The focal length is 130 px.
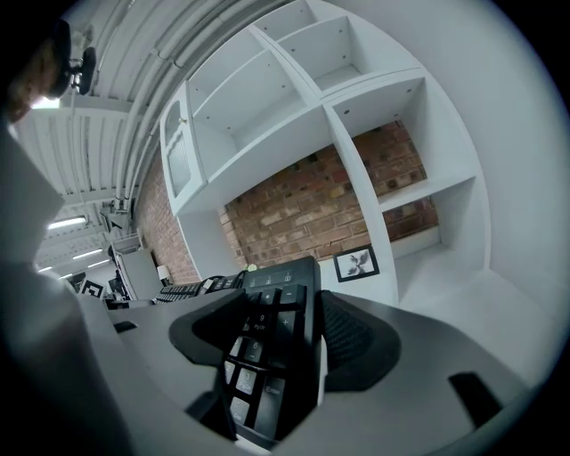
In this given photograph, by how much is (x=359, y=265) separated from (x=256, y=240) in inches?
21.06

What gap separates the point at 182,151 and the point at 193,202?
221 millimetres

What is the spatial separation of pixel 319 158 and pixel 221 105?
46.6 cm

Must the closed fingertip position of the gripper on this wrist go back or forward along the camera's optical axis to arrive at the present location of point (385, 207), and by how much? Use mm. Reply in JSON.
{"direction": "forward", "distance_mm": 120}

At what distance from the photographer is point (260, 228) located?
72.1 cm

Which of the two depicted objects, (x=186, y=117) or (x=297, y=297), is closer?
(x=297, y=297)

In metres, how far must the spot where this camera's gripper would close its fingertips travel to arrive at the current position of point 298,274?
0.023

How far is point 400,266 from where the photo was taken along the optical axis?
0.360 meters

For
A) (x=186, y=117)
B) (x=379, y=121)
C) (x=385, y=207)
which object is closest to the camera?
(x=385, y=207)

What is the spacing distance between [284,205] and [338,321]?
0.589m

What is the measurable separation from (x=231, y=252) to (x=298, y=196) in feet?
1.614

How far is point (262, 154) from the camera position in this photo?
0.369m

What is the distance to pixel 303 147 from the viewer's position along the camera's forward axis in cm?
41.3

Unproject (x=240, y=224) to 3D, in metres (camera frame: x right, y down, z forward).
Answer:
(-0.262, 0.001, 0.773)

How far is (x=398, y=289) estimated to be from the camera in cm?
27.9

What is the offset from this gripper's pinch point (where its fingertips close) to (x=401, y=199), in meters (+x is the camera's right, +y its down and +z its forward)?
(0.232, -0.101, 0.105)

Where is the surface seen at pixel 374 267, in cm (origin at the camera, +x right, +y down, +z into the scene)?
(31.9, 15.4, 41.8)

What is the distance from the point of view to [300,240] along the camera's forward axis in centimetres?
64.2

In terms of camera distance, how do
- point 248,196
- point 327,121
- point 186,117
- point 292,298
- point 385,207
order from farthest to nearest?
point 248,196, point 186,117, point 327,121, point 385,207, point 292,298

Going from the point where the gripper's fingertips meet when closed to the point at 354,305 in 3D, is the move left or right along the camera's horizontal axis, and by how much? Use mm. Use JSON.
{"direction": "right", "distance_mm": 53}

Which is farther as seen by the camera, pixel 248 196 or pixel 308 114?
pixel 248 196

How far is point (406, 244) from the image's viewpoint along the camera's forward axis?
39.1 centimetres

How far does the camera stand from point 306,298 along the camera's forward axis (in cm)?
10.1

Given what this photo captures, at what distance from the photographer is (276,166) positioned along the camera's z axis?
491mm

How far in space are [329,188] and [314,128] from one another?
0.273 m

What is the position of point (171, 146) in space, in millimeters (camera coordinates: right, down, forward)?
(-527, -362, 460)
